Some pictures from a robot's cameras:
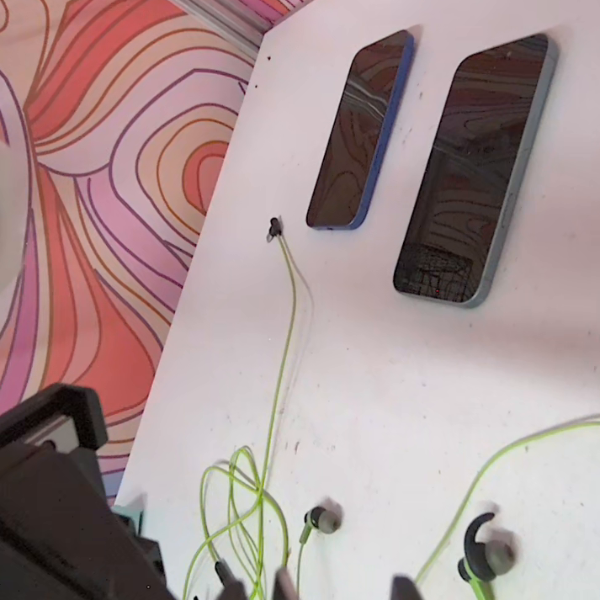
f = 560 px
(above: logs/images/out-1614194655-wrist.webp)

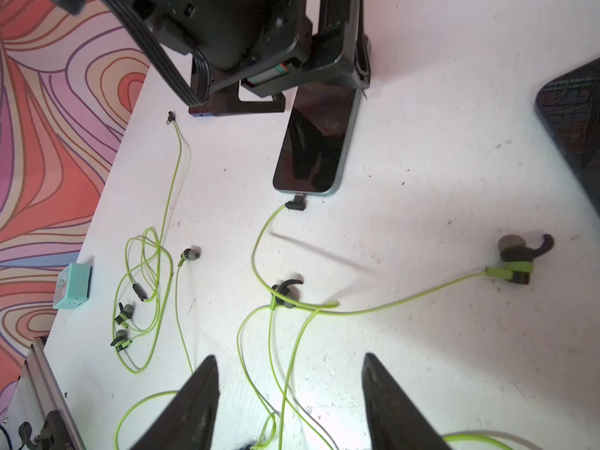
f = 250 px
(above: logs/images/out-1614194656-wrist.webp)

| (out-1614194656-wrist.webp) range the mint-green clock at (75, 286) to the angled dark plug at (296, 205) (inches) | 16.7 |
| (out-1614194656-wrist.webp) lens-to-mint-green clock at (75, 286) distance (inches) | 16.5 |
